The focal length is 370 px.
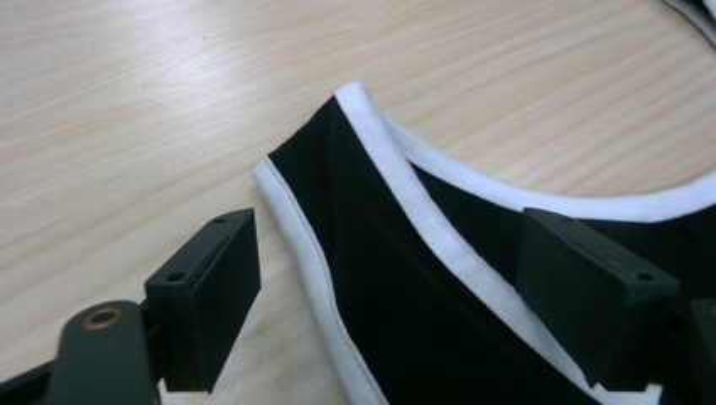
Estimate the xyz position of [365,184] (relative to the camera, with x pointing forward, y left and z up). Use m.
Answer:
(0.110, -0.002, 0.005)

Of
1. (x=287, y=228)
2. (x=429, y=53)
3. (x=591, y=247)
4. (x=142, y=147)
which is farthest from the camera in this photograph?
(x=429, y=53)

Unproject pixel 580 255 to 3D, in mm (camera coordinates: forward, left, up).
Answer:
(72, -44, -10)

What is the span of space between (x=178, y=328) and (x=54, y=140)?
0.455 feet

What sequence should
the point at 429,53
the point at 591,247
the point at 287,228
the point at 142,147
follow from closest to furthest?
1. the point at 591,247
2. the point at 287,228
3. the point at 142,147
4. the point at 429,53

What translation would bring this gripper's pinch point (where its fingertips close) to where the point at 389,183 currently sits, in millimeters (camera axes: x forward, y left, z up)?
(-5, 0, 13)

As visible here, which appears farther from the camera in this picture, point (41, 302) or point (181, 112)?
point (181, 112)

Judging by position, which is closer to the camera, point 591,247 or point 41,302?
point 591,247

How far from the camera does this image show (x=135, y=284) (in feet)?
0.405

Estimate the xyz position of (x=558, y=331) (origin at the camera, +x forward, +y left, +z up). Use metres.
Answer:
(0.078, -0.043, -0.028)

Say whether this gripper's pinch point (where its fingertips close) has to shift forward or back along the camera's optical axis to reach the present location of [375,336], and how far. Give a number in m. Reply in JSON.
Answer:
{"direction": "back", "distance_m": 0.024}

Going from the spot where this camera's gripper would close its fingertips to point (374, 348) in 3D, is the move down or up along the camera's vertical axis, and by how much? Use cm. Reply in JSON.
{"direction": "down", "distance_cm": 2.8}

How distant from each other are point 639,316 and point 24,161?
0.205 meters

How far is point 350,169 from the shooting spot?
11.3 cm

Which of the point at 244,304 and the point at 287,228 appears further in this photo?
the point at 287,228

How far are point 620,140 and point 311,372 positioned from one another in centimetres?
15.5

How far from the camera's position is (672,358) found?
59mm

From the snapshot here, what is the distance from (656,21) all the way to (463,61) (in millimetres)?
113

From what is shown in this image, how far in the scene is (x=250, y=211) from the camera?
9.3 cm

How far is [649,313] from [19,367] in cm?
16.3

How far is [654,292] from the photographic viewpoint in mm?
60

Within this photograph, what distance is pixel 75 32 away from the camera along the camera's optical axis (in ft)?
0.610

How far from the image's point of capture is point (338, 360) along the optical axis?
0.089 meters

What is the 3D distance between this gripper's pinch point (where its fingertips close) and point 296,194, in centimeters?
3.1

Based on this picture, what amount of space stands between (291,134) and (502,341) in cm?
11.2

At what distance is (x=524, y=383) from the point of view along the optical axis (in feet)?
0.275

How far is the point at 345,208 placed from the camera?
107 mm
